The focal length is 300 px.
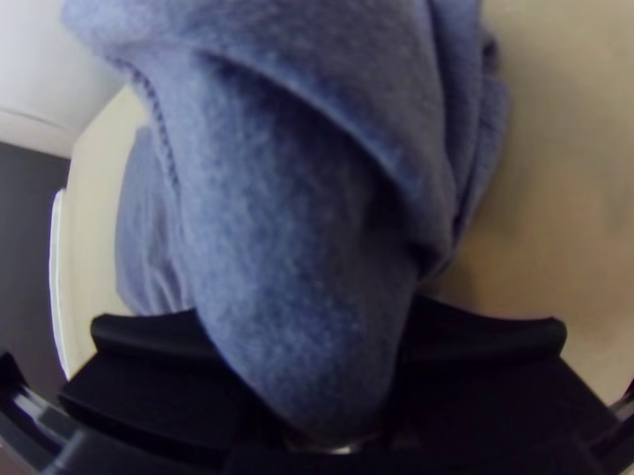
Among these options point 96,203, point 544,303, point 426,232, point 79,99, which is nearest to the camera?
point 426,232

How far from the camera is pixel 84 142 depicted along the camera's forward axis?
468 millimetres

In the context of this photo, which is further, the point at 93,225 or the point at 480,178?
the point at 93,225

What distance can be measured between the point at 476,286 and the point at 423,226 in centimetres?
5.6

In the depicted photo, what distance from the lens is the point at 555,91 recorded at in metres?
0.080

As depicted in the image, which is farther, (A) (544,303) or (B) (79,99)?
(B) (79,99)

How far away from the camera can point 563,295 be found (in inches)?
3.14

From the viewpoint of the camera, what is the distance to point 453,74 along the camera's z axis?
7.7 cm

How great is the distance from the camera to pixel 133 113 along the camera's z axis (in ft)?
0.963

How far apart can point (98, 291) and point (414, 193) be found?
0.426 meters

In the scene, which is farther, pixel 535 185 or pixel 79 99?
pixel 79 99

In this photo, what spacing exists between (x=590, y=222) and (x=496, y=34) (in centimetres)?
8.9

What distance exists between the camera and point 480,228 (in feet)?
0.326

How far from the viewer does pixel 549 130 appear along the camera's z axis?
0.273ft

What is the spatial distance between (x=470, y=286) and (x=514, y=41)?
0.345 ft

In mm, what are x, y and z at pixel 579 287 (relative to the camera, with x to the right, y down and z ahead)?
(92, 21, 76)

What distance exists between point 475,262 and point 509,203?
2.5 cm

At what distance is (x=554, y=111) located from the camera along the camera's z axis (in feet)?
0.267

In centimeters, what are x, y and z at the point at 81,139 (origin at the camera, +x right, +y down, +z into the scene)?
(-53.5, -19.8, 50.0)

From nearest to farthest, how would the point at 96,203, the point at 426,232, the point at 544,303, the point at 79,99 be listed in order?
the point at 426,232 < the point at 544,303 < the point at 96,203 < the point at 79,99

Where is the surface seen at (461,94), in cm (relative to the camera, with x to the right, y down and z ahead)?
(4.5, -4.3, 7.8)

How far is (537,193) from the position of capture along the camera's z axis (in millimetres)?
87
